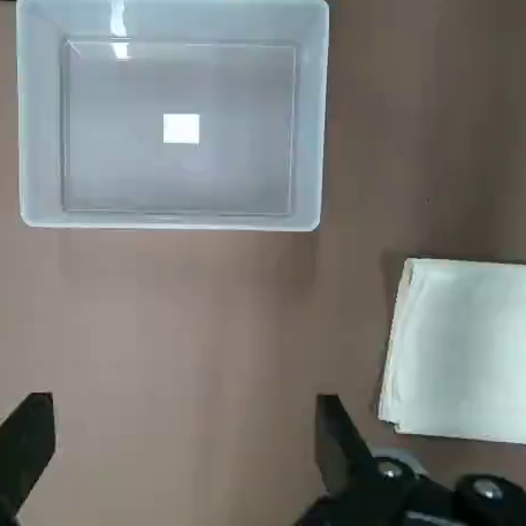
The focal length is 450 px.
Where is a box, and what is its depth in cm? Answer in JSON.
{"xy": [173, 111], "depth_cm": 56.5}
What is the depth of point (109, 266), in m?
0.58
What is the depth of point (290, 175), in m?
0.57
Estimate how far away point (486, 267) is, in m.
0.57
